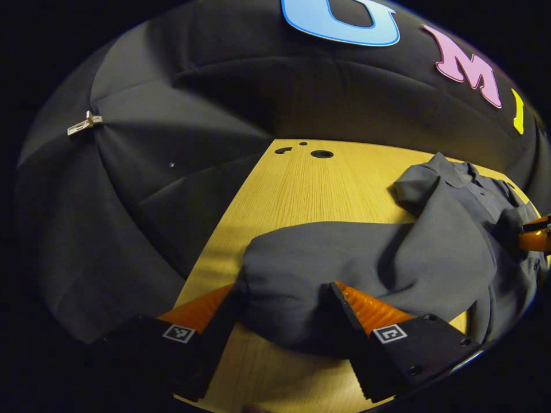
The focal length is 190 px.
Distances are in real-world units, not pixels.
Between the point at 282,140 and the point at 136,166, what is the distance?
0.404 metres

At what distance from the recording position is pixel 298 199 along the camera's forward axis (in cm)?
25.9

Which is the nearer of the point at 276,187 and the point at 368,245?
the point at 368,245

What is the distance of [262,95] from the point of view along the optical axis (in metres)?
0.385

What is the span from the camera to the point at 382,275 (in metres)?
0.133

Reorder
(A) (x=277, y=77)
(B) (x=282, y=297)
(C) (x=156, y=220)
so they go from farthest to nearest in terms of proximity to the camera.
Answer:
(C) (x=156, y=220) → (A) (x=277, y=77) → (B) (x=282, y=297)

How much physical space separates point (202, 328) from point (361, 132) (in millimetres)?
560

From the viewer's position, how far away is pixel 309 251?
16.2cm

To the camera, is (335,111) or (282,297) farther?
(335,111)

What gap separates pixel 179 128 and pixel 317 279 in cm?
45.9

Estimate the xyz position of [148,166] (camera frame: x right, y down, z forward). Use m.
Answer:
(-0.305, -0.111, 0.357)

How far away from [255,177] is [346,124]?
12.61 inches

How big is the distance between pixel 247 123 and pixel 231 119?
1.82 inches

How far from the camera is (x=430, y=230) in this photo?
0.448ft

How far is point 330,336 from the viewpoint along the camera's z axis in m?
0.093

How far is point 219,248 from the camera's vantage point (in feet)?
0.621

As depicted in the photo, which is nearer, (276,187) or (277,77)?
(276,187)

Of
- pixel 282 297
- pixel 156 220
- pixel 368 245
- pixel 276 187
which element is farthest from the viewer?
pixel 156 220

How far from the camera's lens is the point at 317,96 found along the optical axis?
374 millimetres

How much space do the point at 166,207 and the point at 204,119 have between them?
26.9 cm

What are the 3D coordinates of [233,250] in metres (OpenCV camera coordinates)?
(-0.044, 0.052, 0.186)

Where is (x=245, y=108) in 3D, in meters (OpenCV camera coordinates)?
(-0.081, -0.296, 0.418)

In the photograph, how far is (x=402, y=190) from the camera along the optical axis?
239mm
